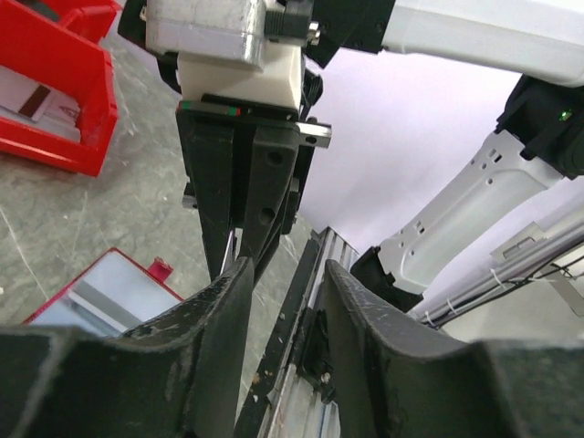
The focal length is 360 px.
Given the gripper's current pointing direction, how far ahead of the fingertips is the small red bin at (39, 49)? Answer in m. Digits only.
0.327
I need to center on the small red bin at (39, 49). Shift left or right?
left
